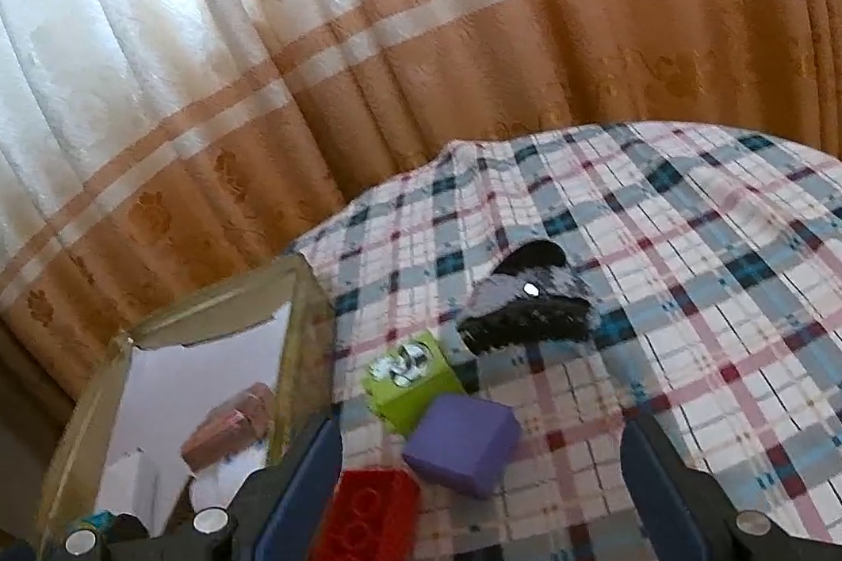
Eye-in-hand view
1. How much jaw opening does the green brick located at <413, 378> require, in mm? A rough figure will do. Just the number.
43
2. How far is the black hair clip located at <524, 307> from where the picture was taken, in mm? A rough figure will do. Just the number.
235
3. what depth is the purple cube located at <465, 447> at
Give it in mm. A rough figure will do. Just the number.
193
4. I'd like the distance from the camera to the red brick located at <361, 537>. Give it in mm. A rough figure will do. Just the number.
179
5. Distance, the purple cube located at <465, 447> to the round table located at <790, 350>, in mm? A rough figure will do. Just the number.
148
